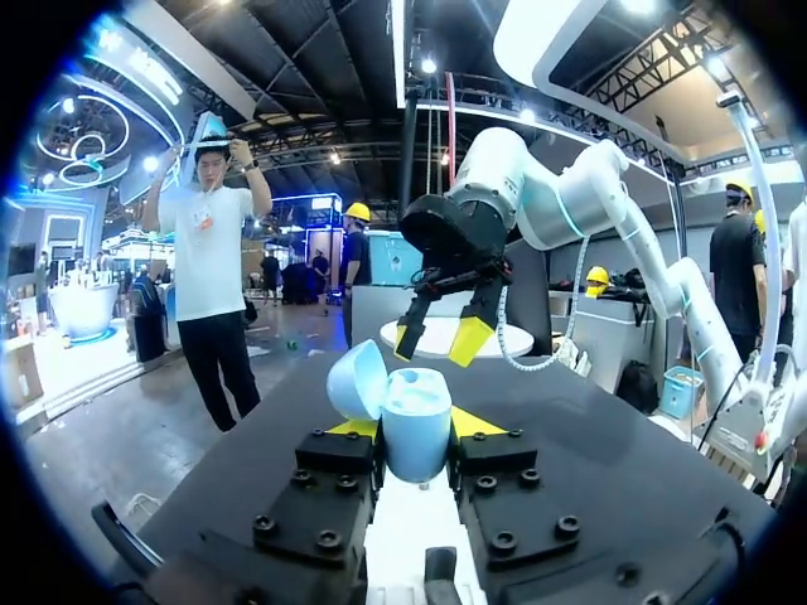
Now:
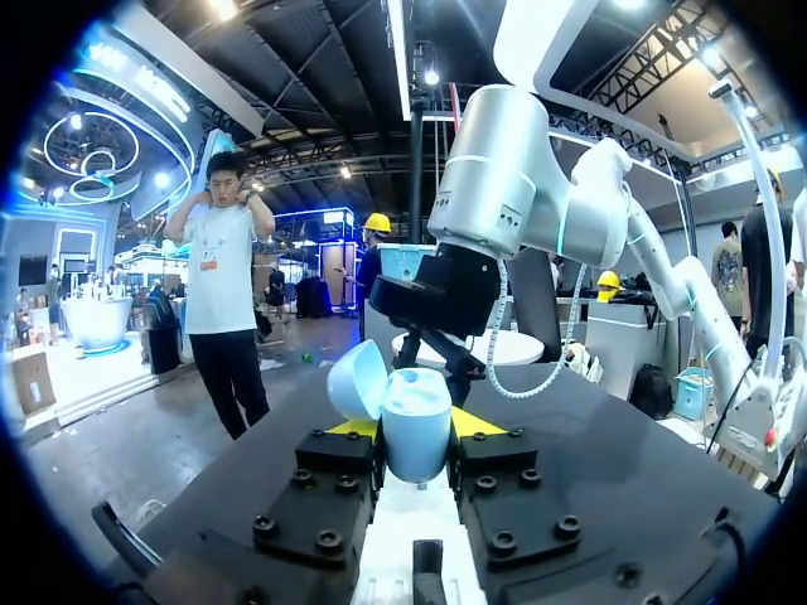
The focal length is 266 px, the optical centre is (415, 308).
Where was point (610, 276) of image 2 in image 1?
[600, 272]
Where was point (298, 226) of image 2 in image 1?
[285, 211]
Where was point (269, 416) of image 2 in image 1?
[260, 407]
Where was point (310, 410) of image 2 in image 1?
[300, 399]
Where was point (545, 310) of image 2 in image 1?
[536, 303]
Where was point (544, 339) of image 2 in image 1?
[533, 332]
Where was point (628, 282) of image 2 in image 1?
[617, 279]
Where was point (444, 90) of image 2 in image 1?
[440, 79]
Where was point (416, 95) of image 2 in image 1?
[412, 82]
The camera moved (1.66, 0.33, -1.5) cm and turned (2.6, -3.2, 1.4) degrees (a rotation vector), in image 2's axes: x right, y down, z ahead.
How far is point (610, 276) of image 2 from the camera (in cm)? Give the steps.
Same point in image 1: (600, 272)
Lens distortion: too large to triangulate
Depth: about 179.0 cm
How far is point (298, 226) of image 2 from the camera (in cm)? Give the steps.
Same point in image 1: (285, 211)
Lens distortion: too large to triangulate
Depth: about 579.9 cm
